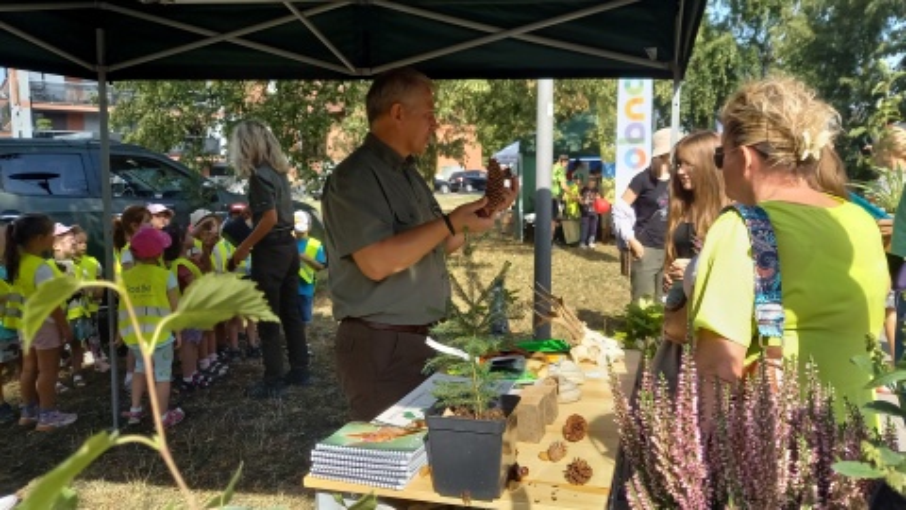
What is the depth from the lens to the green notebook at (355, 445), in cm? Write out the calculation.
Edges: (317, 442), (424, 446)
Actual size parallel to the image plane ≈ 24.1 cm
Apparent size = √((424 - 317)² + (446 - 442)²) = 107 px
Focal length ≈ 790 px
Distance from the camera = focal length · actual size / apparent size = 790 · 24.1 / 107 = 177.9 cm
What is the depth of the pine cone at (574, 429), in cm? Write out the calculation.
Edges: (575, 413), (575, 442)
Actual size parallel to the image plane ≈ 7.2 cm
Apparent size = 442 - 413 = 29 px
Distance from the camera = focal length · actual size / apparent size = 790 · 7.2 / 29 = 196.1 cm
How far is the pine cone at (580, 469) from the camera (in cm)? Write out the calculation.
Edges: (563, 471), (593, 471)
Actual size parallel to the image plane ≈ 6.3 cm
Apparent size = 593 - 563 = 30 px
Distance from the camera = focal length · actual size / apparent size = 790 · 6.3 / 30 = 165.9 cm
